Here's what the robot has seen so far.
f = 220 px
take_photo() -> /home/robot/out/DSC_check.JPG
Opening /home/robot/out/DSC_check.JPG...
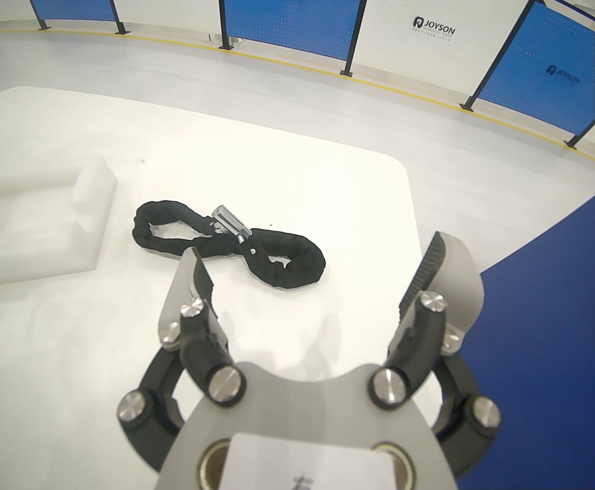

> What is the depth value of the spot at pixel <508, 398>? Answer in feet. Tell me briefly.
I'd say 1.0 ft.
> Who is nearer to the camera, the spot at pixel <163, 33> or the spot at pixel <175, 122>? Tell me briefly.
The closer one is the spot at pixel <175, 122>.
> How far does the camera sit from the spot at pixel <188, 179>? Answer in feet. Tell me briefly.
Depth: 1.2 ft.
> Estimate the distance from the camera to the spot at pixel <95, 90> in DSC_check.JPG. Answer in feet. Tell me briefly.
Roughly 5.4 ft from the viewpoint.
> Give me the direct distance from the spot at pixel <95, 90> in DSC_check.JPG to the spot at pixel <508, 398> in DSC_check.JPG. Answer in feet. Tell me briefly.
Best guess: 9.3 ft.
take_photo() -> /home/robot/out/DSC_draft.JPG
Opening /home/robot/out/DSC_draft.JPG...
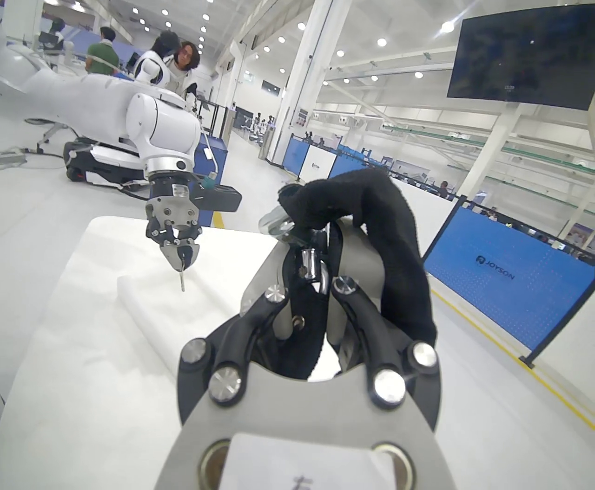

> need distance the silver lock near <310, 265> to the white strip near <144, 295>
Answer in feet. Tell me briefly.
Close to 1.6 ft.
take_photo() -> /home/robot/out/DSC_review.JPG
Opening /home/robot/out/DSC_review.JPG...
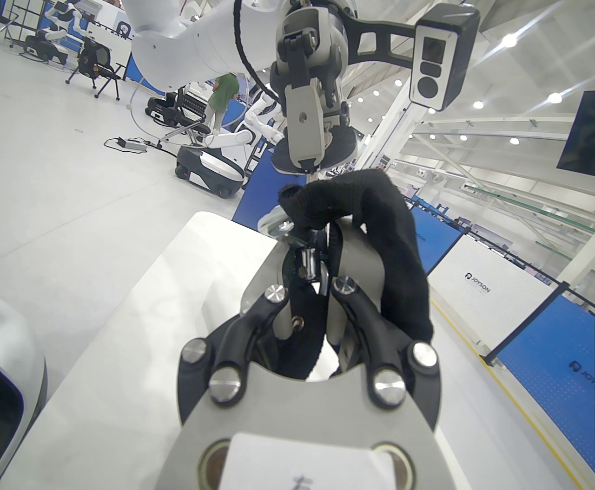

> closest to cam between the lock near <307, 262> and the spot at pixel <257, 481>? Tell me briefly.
Pretty sure it's the spot at pixel <257, 481>.
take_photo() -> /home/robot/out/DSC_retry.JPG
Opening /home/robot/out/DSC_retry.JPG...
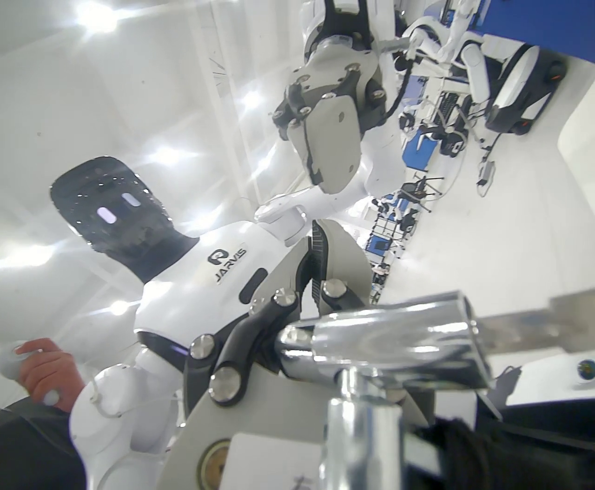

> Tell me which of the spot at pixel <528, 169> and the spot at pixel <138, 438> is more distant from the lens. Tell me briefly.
It's the spot at pixel <528, 169>.
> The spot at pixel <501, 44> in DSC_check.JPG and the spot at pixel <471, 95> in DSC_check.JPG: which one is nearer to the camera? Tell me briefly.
I'd say the spot at pixel <501, 44> in DSC_check.JPG.
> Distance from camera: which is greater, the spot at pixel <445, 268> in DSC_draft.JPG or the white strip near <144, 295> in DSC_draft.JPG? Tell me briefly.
I think the spot at pixel <445, 268> in DSC_draft.JPG.
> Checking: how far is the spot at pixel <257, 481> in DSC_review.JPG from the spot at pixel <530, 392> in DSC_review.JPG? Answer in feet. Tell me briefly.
Somewhere around 10.9 ft.
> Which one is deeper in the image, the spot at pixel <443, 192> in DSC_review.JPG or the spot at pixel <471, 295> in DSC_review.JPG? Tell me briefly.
The spot at pixel <443, 192> in DSC_review.JPG is further away.
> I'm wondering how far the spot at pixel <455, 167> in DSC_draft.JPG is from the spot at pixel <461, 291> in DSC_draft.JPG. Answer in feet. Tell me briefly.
That's roughly 10.5 ft.
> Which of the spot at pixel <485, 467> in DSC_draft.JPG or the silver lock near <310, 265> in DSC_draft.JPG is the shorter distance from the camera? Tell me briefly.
Looks like the silver lock near <310, 265> in DSC_draft.JPG.
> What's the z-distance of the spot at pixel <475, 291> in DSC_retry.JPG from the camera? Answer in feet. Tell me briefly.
Somewhere near 6.1 ft.
